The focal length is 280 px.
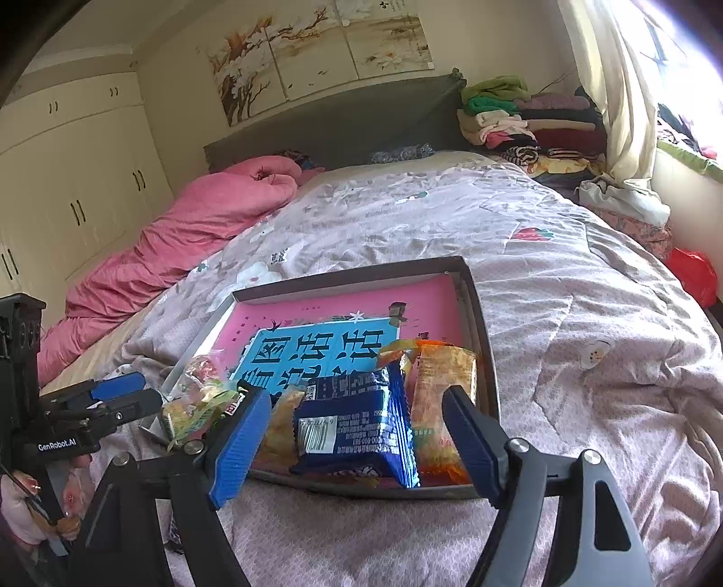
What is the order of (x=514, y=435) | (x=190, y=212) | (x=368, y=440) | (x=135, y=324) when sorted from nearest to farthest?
(x=368, y=440) → (x=514, y=435) → (x=135, y=324) → (x=190, y=212)

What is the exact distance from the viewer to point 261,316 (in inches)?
13.30

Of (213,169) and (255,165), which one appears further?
(213,169)

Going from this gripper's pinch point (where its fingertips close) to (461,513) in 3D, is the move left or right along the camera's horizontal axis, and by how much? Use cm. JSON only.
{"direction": "right", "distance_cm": 5.4}

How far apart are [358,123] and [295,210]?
1346 millimetres

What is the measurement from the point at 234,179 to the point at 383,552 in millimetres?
921

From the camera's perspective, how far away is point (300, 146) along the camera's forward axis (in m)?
1.79

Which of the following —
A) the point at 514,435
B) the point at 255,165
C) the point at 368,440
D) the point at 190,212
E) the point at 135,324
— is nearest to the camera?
the point at 368,440

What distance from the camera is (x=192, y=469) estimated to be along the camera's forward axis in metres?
0.06

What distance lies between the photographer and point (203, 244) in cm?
70.7

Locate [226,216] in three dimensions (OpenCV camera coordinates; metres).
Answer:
(-0.401, -0.300, 0.736)

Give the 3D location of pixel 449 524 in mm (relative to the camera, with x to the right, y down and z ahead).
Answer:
(49, 112, 113)

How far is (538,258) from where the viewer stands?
27.8 cm

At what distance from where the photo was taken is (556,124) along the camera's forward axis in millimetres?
989

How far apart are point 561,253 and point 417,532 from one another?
343mm

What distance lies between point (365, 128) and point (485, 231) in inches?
68.42

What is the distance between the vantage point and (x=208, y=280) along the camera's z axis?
51.3 centimetres

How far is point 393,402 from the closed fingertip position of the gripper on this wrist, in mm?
21

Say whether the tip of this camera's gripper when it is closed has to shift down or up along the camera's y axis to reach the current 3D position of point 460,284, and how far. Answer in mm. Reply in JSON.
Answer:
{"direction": "up", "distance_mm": 68}

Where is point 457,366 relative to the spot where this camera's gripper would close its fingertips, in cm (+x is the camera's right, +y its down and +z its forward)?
(6.1, -0.5, 3.7)

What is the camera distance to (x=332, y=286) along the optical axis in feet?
1.06

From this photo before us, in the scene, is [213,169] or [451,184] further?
[213,169]

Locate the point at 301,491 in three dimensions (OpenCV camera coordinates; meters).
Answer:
(-0.036, 0.111, 0.148)

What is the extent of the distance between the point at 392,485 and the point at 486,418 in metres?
0.07

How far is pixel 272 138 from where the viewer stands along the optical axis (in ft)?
5.92

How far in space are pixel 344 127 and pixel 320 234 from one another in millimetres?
1639
